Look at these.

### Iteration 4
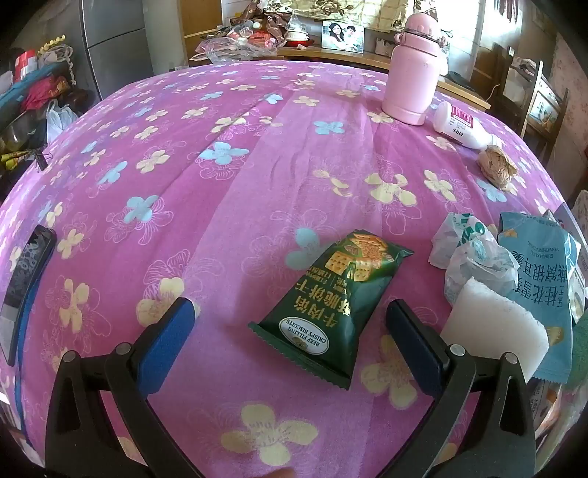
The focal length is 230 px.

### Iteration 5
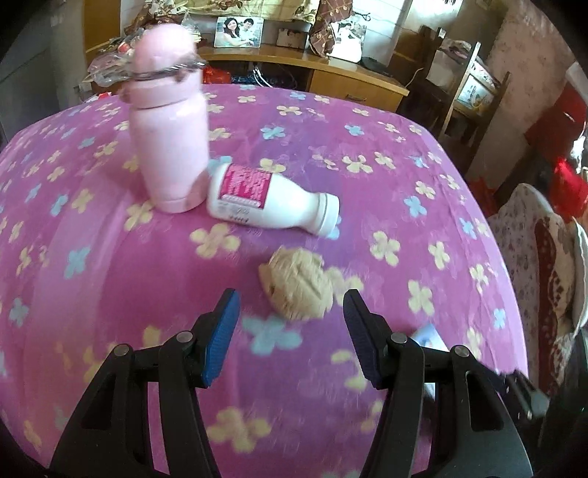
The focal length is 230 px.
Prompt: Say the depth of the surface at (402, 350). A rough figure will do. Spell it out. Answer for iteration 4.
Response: eighty-five millimetres

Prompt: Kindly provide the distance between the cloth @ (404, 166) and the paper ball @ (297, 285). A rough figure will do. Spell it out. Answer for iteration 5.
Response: three hundred three millimetres

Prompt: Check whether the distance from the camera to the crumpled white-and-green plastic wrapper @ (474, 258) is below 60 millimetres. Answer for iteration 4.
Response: no

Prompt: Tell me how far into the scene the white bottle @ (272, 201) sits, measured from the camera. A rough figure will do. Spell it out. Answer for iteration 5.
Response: one hundred seventy-five millimetres

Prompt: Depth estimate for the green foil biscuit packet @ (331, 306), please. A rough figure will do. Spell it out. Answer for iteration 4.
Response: ninety-six millimetres

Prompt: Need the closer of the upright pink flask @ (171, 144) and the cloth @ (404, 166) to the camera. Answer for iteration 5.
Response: the upright pink flask

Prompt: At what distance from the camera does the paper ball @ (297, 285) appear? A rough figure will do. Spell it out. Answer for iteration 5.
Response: one hundred thirty-nine millimetres

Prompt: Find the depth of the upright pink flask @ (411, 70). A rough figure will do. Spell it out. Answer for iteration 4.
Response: one hundred ninety millimetres

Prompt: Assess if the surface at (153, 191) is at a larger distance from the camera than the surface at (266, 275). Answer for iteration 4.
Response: yes

